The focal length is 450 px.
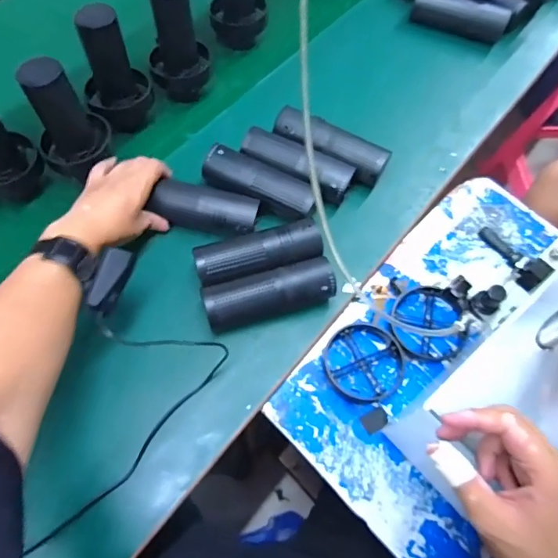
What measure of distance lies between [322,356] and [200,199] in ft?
0.84

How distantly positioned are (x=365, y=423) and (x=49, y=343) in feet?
1.19

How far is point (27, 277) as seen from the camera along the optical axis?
42.3 centimetres

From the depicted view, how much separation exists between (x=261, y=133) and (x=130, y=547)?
0.54 meters

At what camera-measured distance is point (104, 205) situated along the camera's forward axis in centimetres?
51.2

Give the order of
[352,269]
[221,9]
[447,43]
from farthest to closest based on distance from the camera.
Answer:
1. [447,43]
2. [221,9]
3. [352,269]

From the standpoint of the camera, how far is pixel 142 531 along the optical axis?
46.2 centimetres

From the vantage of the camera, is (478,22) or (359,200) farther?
(478,22)

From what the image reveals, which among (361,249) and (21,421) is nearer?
(21,421)

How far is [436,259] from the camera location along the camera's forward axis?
2.143 feet

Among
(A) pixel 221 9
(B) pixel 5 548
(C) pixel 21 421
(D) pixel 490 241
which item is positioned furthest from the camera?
(A) pixel 221 9

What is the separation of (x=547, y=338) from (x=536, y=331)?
1.4 centimetres

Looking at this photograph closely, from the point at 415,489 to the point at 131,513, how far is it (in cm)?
31.7

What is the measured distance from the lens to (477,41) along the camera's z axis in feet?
2.80

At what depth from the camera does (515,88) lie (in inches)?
31.92

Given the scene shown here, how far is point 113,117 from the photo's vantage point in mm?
676

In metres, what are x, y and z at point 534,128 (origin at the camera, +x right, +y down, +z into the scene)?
(0.809, -0.472, 1.455)

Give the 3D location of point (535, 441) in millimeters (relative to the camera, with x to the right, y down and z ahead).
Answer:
(183, 116, 319)

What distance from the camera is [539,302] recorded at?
0.45 m

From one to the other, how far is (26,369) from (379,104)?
67.6cm

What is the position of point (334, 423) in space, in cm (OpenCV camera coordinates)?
(6.7, 17.4, 53.7)

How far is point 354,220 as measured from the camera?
2.155 feet

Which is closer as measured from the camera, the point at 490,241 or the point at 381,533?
the point at 381,533
